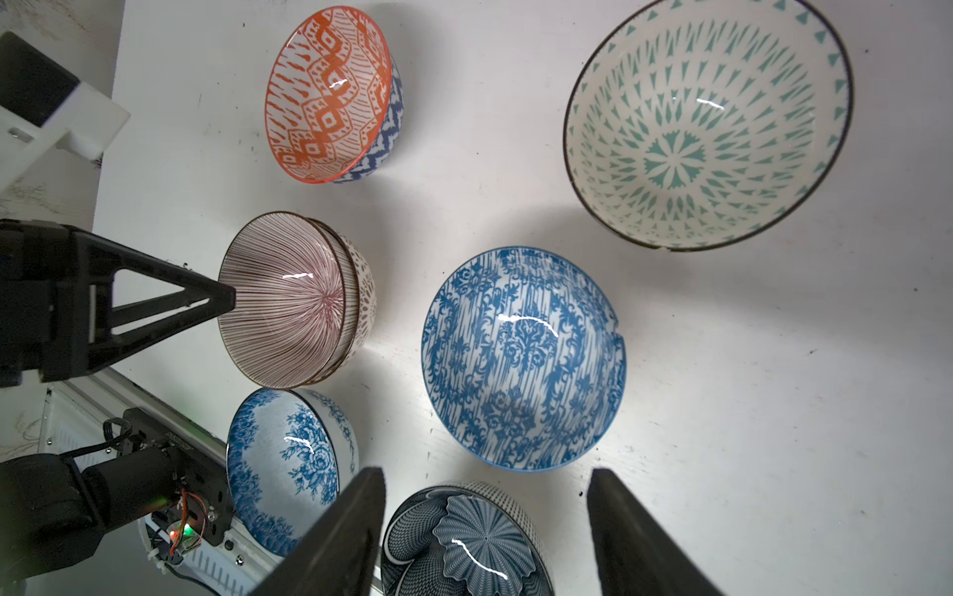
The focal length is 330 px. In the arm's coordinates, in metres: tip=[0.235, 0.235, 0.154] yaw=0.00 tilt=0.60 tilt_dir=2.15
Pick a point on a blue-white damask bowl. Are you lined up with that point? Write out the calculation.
Blue-white damask bowl: pixel (520, 355)
Going straight down, the gripper lands at: (551, 384)
Error right in the image ≈ -0.021 m
Error up in the image ≈ 0.016 m
Image right, in the arm's axes = (cos(yaw), sin(yaw)) = (cos(0.00), sin(0.00)) = (1.000, 0.000)
Image up, in the arm's axes = (-sin(yaw), cos(yaw)) = (0.000, 1.000)
Move = error right × image right + error up × image up = -0.021 × (1.000, 0.000) + 0.016 × (0.000, 1.000) = (-0.021, 0.016) m
Target = tip + move = (0.235, 0.235) + (-0.021, 0.016) = (0.214, 0.251) m
Length of the move = √((-0.021)² + 0.016²) = 0.026 m
Lined up (within 0.02 m)? 0.026 ≥ 0.02, so no
